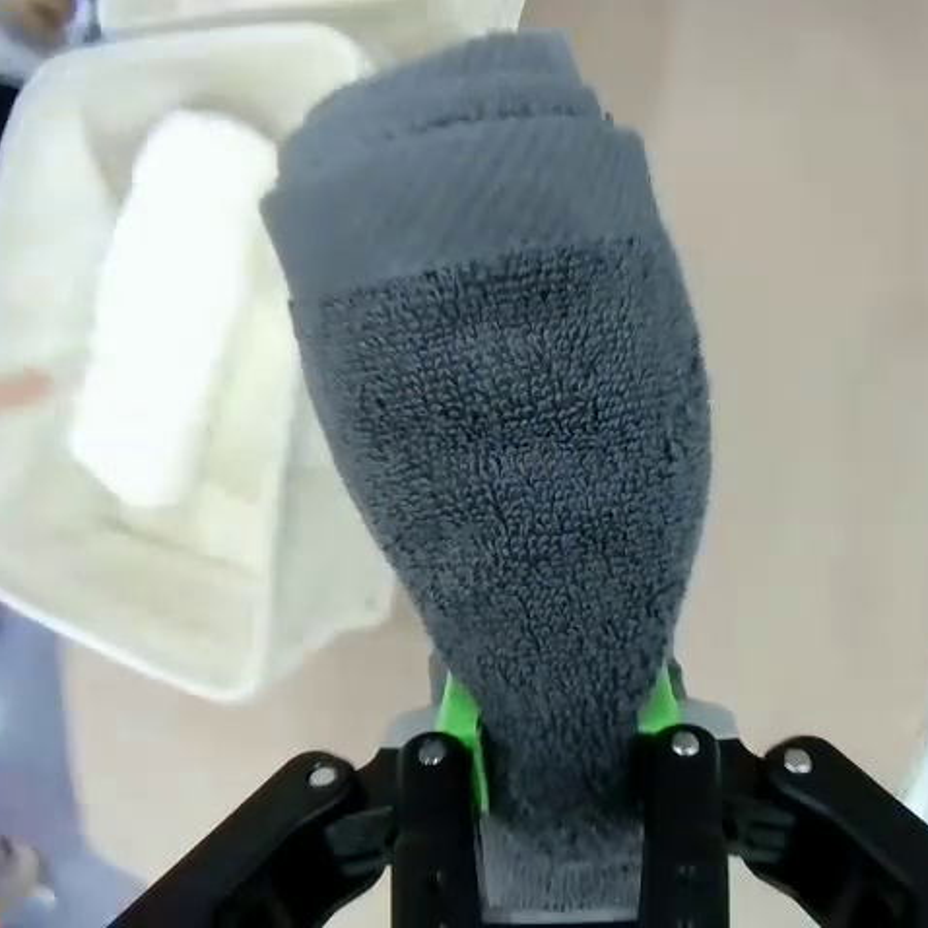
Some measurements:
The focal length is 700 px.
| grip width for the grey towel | 0.057 m |
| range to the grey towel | 0.100 m |
